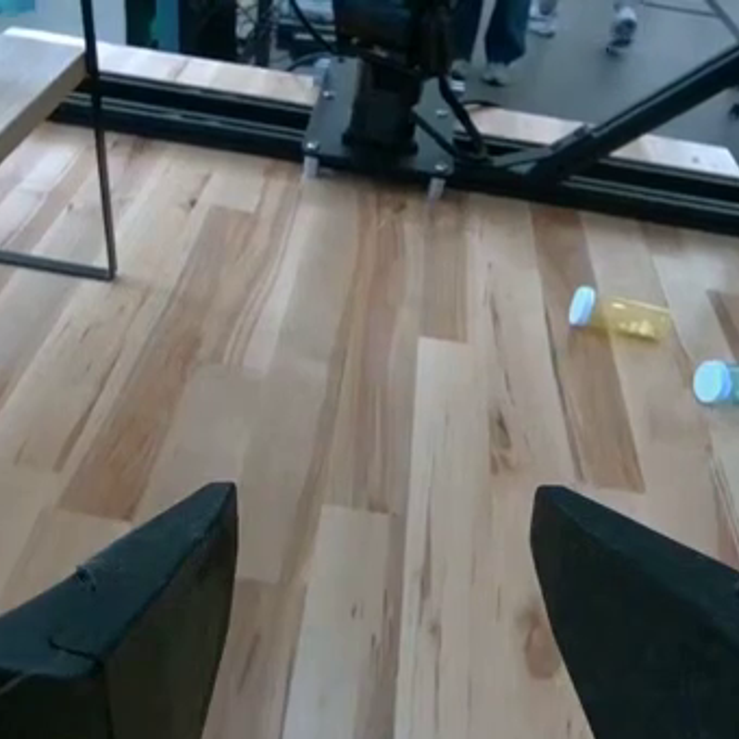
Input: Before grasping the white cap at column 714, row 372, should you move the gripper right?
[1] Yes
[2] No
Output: 1
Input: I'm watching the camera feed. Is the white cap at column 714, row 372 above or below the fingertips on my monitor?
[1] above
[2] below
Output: 1
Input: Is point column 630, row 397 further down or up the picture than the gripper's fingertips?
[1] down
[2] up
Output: 2
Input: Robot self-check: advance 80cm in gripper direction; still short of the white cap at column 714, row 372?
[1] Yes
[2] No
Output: 2
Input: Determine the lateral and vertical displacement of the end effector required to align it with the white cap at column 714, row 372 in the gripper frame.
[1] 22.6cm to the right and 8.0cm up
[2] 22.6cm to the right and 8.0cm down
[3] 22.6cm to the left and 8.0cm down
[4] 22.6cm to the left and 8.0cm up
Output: 2
